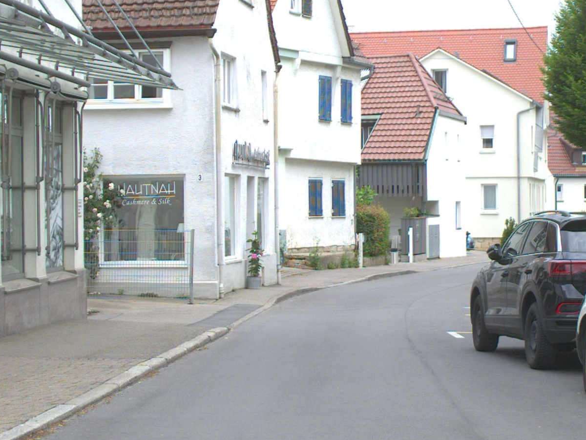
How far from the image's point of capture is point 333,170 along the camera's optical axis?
4929 cm

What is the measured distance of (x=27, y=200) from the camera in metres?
21.7

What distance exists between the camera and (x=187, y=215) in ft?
118

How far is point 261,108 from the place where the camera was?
3447 cm

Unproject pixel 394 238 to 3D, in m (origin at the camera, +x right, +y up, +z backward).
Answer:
(3.34, -0.60, -55.19)

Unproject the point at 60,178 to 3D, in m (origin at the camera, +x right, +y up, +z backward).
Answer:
(-3.09, 0.55, -22.23)

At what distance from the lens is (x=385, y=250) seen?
178 feet

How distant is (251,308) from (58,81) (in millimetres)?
8170

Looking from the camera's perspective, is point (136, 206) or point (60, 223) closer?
point (60, 223)

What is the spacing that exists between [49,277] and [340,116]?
27.8 metres

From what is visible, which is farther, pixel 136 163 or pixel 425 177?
pixel 425 177

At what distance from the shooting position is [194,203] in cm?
3785

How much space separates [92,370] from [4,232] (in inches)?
140

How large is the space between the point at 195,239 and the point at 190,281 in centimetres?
503

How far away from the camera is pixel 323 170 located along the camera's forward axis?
48.6 metres

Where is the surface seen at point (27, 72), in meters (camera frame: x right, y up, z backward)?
(-3.25, 1.79, -20.40)

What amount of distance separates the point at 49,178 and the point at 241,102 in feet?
38.6

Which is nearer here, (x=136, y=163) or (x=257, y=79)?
(x=136, y=163)

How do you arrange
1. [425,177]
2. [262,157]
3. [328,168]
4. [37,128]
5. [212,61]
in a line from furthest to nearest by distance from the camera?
1. [425,177]
2. [328,168]
3. [262,157]
4. [212,61]
5. [37,128]

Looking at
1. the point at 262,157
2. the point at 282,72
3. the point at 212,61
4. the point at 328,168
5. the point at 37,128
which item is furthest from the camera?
the point at 328,168

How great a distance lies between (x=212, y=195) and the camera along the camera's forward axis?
30.9 m

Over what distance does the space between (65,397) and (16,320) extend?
6248 mm

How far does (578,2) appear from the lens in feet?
156
